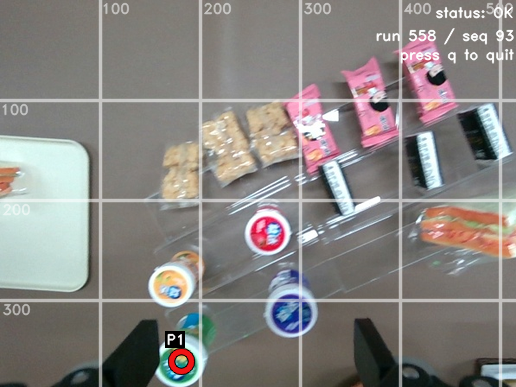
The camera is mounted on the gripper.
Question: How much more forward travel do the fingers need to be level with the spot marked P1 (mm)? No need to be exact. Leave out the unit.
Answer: 194

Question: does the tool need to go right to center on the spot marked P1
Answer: no

